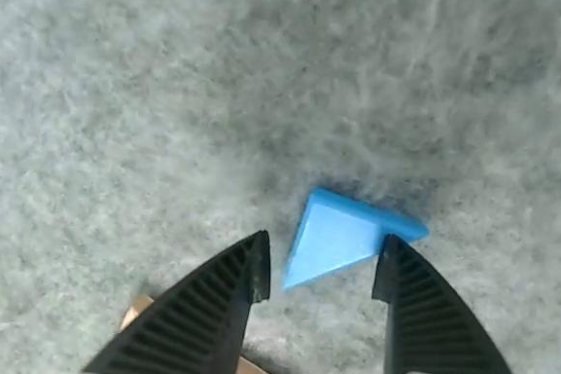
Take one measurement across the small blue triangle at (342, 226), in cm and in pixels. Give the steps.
Real size ~ 2.0 cm
Edges: (330, 192), (356, 262)
Size in the image = sqrt((356 - 330)**2 + (262 - 192)**2) = 75 px
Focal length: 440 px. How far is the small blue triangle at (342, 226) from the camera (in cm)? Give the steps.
Depth = focal length * real size / size in the image = 440 * 2.0 / 75 = 11.7 cm
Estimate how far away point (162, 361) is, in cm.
8.1
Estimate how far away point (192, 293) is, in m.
0.097
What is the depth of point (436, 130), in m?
0.112
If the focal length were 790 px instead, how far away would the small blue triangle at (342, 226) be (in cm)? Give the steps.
Depth = focal length * real size / size in the image = 790 * 2.0 / 75 = 21.1 cm
